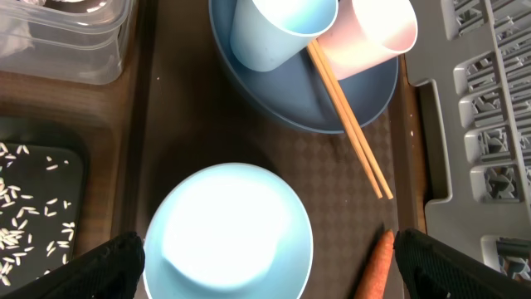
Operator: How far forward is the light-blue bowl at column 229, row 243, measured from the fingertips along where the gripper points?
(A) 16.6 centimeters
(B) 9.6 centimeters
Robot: B
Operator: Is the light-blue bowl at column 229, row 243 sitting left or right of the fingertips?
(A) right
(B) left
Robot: B
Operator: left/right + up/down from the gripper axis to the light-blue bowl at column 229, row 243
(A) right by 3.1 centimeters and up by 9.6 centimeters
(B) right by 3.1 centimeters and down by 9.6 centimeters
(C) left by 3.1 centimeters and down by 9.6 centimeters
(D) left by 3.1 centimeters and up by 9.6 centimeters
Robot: C
